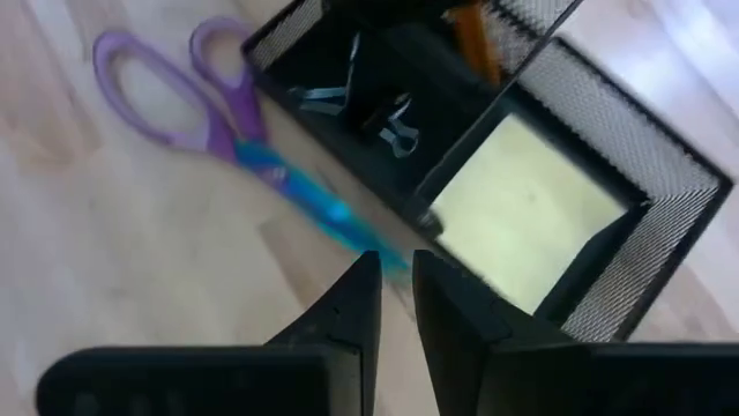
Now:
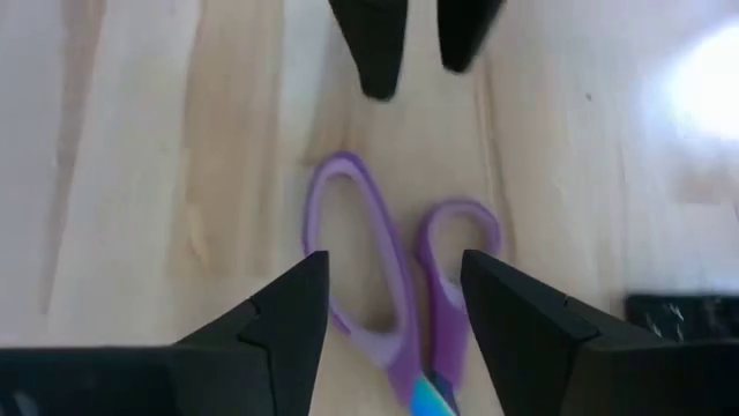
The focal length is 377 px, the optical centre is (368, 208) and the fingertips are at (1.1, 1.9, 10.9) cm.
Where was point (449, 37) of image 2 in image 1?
out of view
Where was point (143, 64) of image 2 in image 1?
out of view
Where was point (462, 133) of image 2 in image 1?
out of view
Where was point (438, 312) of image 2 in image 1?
[228, 99]
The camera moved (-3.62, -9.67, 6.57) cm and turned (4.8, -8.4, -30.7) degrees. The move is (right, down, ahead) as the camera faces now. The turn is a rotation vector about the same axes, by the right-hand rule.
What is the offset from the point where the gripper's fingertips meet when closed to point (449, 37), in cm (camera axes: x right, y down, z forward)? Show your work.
In image 1: out of view, so can't triangulate
Depth by eye: about 14.7 cm
Right of the camera = (x - centre x) * depth / focal length = (449 - 368) * 14.7 / 377 = 3.2 cm
Down from the camera = (y - centre y) * depth / focal length = (37 - 208) * 14.7 / 377 = -6.7 cm
Offset = (right, down, depth) - fingertips = (3.2, -6.7, 14.7) - (1.1, 1.9, 10.9) = (2.1, -8.6, 3.8) cm
Between the fingers? no
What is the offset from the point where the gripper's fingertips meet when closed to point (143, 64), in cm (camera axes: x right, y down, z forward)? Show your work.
In image 1: out of view, so can't triangulate
Depth by eye: about 17.5 cm
Right of the camera: about -10.6 cm
Down from the camera: about -6.8 cm
Offset = (right, down, depth) - fingertips = (-10.6, -6.8, 17.5) - (1.1, 1.9, 10.9) = (-11.7, -8.7, 6.6) cm
Between the fingers? no
